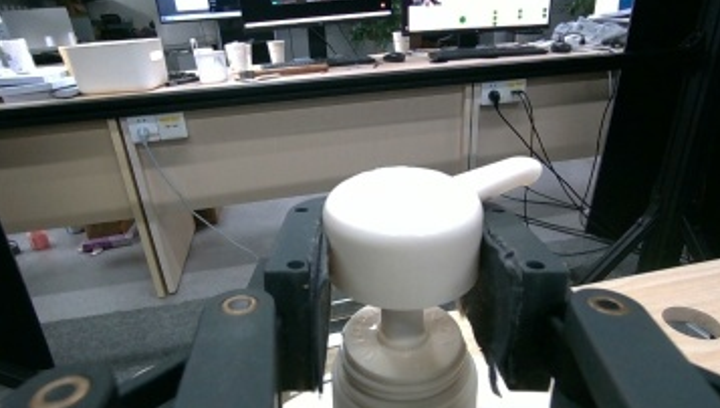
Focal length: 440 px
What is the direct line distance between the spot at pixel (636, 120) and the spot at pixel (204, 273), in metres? Estimated: 1.64m.
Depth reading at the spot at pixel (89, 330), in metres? 1.53m or so.
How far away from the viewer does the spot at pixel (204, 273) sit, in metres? I'd say 1.82m.
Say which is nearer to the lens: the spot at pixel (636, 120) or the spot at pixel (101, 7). The nearer one is the spot at pixel (636, 120).
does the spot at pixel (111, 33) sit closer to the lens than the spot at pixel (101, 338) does nope
